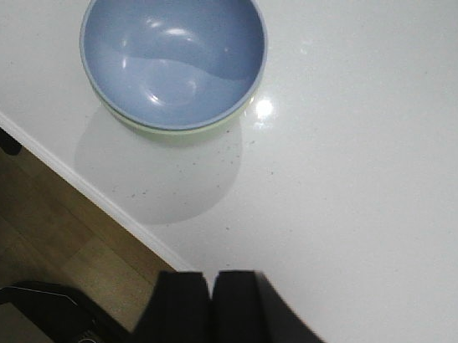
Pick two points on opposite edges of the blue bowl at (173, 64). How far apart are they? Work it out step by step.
True size ≈ 12.8 cm
Edges: (84, 66), (264, 66)
Size in pixels = 264 - 84 = 180 px
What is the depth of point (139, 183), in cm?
33.9
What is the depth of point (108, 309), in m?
1.08
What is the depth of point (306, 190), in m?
0.34
